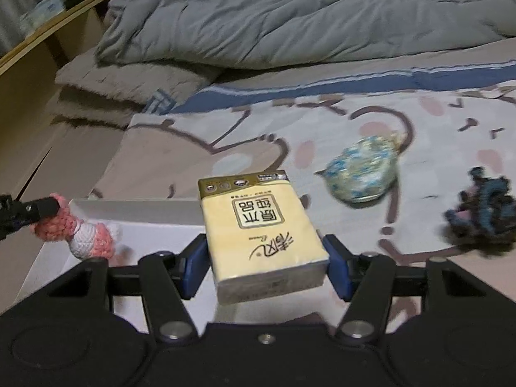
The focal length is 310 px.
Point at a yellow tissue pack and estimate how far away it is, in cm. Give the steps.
Pixel: (262, 228)
Opposite edges: (208, 243), (311, 225)
Size in the image = sqrt((311 - 208)^2 + (243 - 225)^2) = 105 px
Actual size: about 4.3 cm
Distance = focal length * actual size / size in the image = 310 * 4.3 / 105 = 12.7 cm
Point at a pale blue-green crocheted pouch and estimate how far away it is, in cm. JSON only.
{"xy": [363, 172], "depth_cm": 33.6}
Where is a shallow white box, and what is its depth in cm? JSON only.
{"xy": [145, 211], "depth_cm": 39.6}
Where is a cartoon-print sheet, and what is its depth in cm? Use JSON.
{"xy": [470, 133], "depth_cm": 35.4}
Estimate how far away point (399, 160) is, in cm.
36.4
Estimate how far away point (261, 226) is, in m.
0.126
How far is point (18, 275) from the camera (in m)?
0.413
